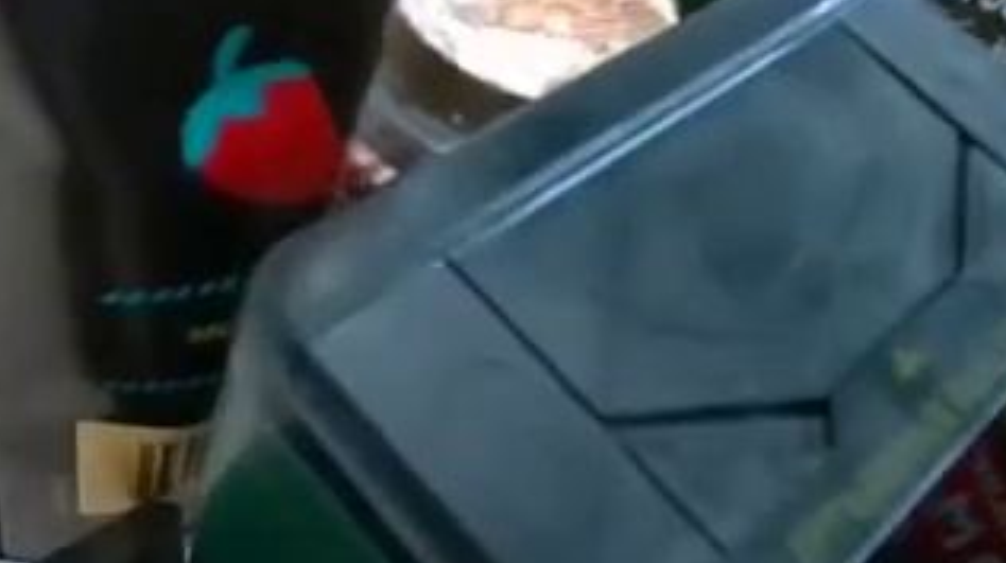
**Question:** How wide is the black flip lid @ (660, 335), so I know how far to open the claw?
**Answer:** approximately 34 mm

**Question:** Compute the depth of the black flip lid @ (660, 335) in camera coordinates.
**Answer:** approximately 61 mm

